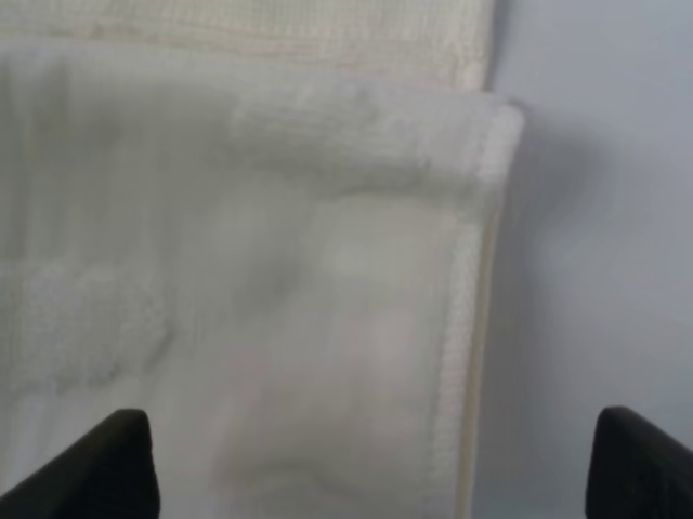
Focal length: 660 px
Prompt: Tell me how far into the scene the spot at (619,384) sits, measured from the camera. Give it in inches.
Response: Roughly 6.7 inches

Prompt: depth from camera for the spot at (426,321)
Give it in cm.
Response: Roughly 16.4 centimetres

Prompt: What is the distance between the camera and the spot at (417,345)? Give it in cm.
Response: Roughly 16.5 centimetres

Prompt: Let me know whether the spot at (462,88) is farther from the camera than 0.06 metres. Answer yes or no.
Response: Yes

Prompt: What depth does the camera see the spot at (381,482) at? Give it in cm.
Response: Roughly 17.1 centimetres

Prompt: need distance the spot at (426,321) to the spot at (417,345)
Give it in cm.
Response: Roughly 0.7 centimetres

